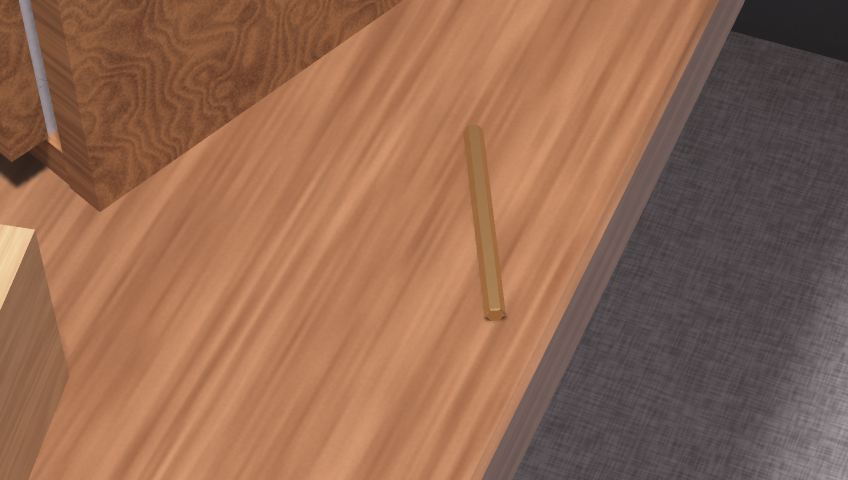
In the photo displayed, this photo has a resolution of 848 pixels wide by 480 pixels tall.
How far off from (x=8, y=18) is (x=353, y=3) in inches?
4.22

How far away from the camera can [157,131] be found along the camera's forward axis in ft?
1.955

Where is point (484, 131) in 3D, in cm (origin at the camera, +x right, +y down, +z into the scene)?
(1.6, -2.9, 61.2)

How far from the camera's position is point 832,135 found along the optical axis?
156.0cm

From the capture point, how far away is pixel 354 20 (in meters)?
0.633

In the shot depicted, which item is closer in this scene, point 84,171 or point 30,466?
point 30,466

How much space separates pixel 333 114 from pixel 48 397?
0.118 meters

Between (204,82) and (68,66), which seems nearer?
(68,66)

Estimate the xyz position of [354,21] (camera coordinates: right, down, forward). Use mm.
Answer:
(-19, -60, 634)

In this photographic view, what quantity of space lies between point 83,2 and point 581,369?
3.008ft

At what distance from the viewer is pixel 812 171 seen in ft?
5.050

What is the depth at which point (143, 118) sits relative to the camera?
589 millimetres

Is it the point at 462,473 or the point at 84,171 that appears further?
the point at 84,171

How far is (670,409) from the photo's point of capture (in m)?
1.415

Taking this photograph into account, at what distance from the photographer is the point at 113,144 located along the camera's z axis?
0.586m

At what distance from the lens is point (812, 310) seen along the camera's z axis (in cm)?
146.2

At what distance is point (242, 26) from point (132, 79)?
0.120ft

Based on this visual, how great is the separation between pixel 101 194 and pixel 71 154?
0.043 feet

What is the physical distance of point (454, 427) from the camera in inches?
21.62

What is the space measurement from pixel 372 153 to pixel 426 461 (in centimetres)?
10.0

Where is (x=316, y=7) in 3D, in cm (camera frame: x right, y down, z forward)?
(-2.9, -6.2, 61.7)
